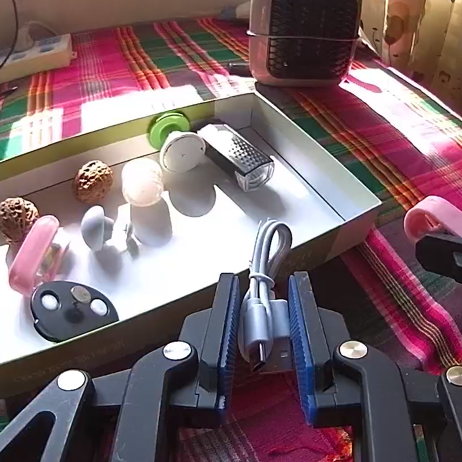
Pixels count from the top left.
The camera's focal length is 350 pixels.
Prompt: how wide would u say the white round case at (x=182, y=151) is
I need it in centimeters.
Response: 3.4

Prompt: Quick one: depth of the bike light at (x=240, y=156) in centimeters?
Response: 23.8

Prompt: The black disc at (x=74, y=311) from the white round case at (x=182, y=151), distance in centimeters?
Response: 13.3

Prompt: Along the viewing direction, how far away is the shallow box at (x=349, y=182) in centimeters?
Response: 21.8

